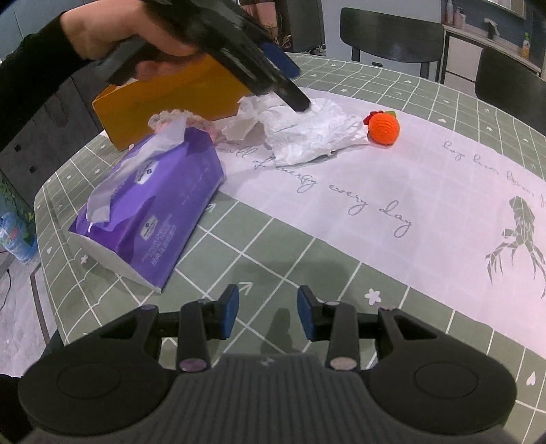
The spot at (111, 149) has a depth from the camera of 43 cm.
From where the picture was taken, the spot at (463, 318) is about 15 cm away.
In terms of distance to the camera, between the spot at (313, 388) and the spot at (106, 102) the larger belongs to the spot at (106, 102).
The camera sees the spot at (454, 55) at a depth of 107 cm.
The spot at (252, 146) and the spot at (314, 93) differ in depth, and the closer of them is the spot at (252, 146).
